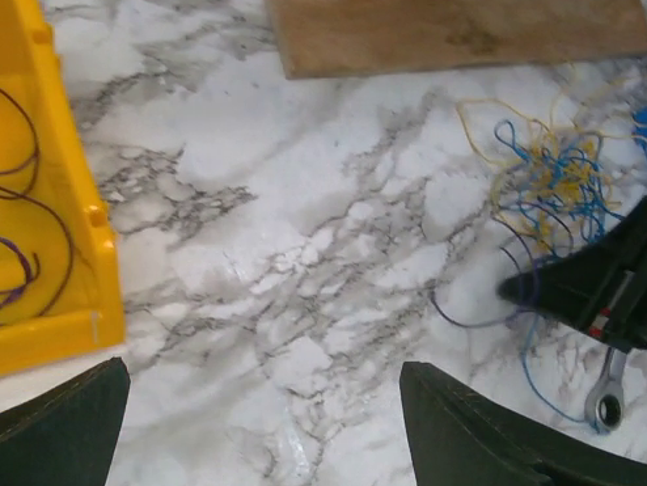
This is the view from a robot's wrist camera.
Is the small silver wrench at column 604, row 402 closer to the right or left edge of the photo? right
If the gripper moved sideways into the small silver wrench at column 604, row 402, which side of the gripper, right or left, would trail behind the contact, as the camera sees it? left
